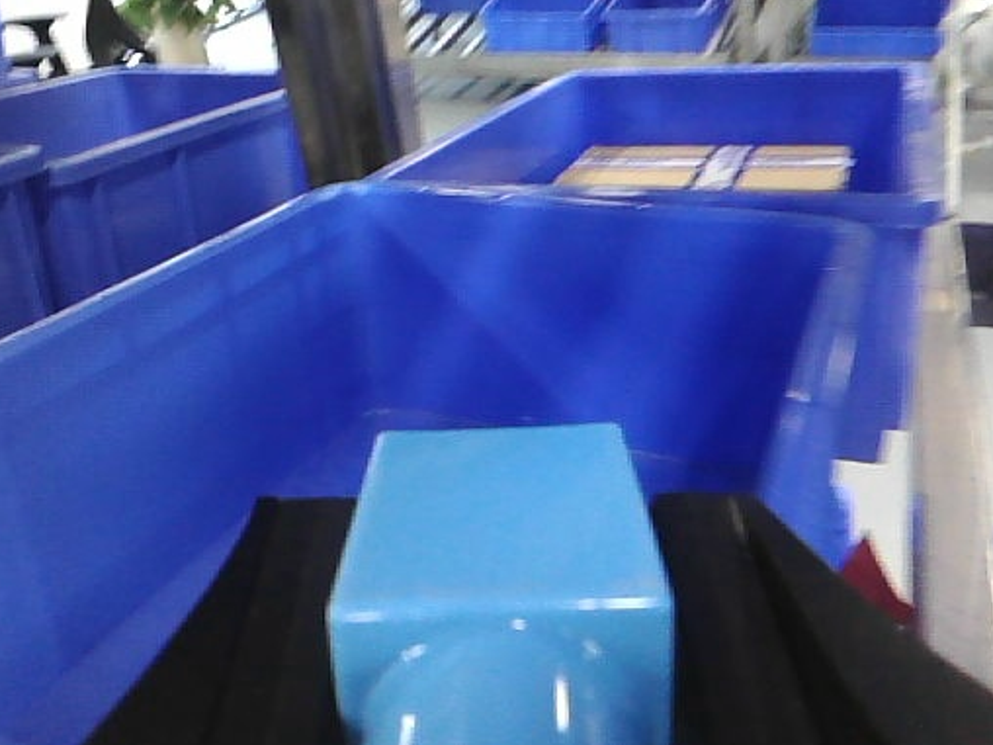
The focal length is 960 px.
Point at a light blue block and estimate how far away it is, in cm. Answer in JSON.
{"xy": [499, 603], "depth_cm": 8.6}
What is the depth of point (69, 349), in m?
0.413
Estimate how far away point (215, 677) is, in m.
0.080
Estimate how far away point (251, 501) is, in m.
0.544
